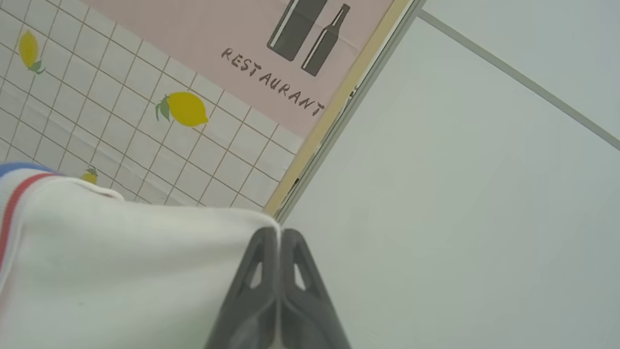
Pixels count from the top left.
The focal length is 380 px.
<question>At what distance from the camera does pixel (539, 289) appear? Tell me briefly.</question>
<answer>Depth: 80.0 cm.</answer>
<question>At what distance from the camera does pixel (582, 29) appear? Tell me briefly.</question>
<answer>Depth: 72.7 cm.</answer>
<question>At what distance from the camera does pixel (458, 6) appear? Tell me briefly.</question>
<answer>Depth: 72.5 cm.</answer>
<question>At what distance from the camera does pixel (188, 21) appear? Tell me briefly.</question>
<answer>Depth: 57.3 cm.</answer>
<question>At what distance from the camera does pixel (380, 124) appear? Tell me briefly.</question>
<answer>Depth: 75.7 cm.</answer>
